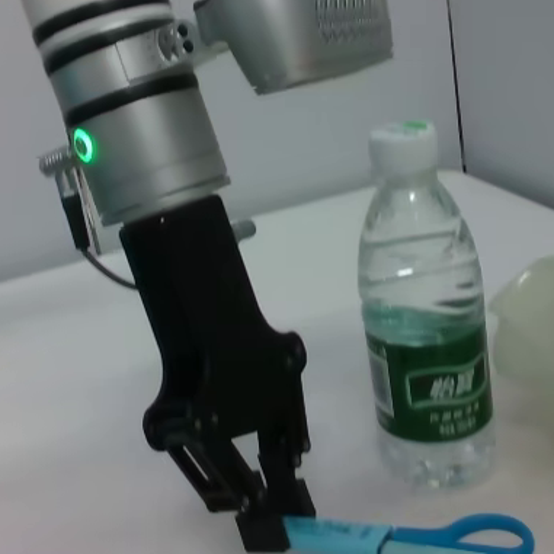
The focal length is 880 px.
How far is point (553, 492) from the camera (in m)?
0.429
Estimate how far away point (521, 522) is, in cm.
40.5
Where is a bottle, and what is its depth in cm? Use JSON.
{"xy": [419, 277], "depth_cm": 41.1}
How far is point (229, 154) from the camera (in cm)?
88.5
